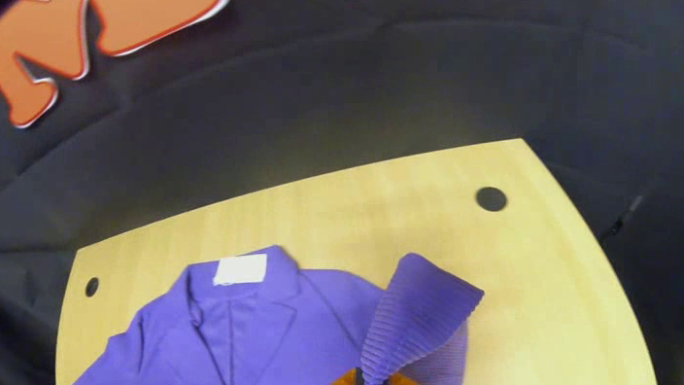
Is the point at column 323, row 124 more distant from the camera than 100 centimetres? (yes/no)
no
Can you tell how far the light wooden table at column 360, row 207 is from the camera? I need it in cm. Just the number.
50.9
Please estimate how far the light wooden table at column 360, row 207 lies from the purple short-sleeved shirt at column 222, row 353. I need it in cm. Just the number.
32.8
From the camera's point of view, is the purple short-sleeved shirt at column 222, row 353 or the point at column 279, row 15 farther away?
purple short-sleeved shirt at column 222, row 353
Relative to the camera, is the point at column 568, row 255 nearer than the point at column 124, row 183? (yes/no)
yes
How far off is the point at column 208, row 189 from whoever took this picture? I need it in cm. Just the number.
53.3
